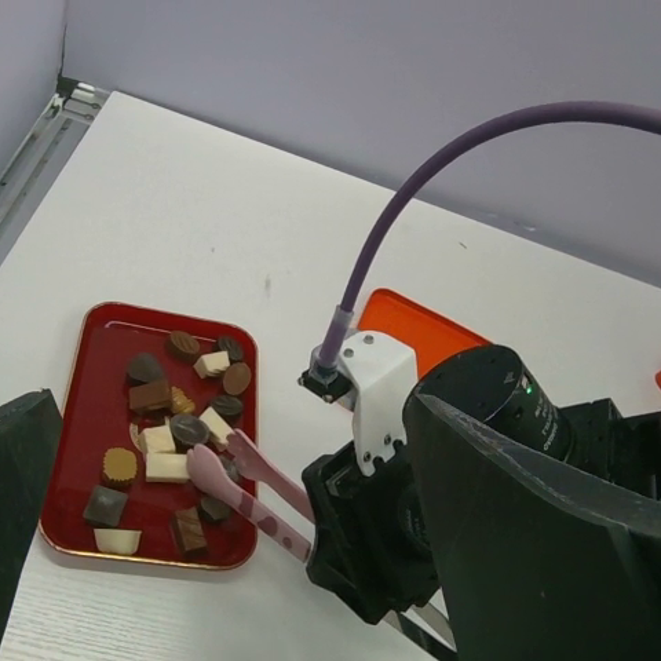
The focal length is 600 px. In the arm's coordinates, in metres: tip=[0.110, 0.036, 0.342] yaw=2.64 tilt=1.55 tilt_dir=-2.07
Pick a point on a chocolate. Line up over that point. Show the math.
Chocolate: pixel (238, 375)
Going straight down, the gripper lands at: (112, 654)
Error right in the image ~ 0.079 m
Error up in the image ~ 0.238 m
Image right, in the arm's axes = (cos(yaw), sin(yaw)) = (cos(2.64), sin(2.64)) = (-0.877, 0.481)
Image up, in the arm's axes = (-sin(yaw), cos(yaw)) = (-0.481, -0.877)
Move = error right * image right + error up * image up = 0.079 * (-0.877, 0.481) + 0.238 * (-0.481, -0.877) = (-0.184, -0.171) m
Target = tip + move = (0.110, 0.036) + (-0.184, -0.171) = (-0.074, -0.135) m
Length of the move = sqrt((-0.184)**2 + (-0.171)**2) = 0.251 m
Already lined up (within 0.02 m)? 0.251 >= 0.02, so no
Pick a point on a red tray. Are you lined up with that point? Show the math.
Red tray: pixel (126, 329)
Going straight down, the gripper lands at: (112, 654)
Error right in the image ~ -0.031 m (as if seen from straight overhead; perspective puts the point's pixel right of the landing spot)
Error up in the image ~ 0.279 m
Image right, in the arm's axes = (cos(yaw), sin(yaw)) = (cos(2.64), sin(2.64)) = (-0.877, 0.481)
Image up, in the arm's axes = (-sin(yaw), cos(yaw)) = (-0.481, -0.877)
Move = error right * image right + error up * image up = -0.031 * (-0.877, 0.481) + 0.279 * (-0.481, -0.877) = (-0.107, -0.260) m
Target = tip + move = (0.110, 0.036) + (-0.107, -0.260) = (0.003, -0.224) m
Length of the move = sqrt((-0.107)**2 + (-0.260)**2) = 0.281 m
Lined up (within 0.02 m)? 0.281 >= 0.02, so no
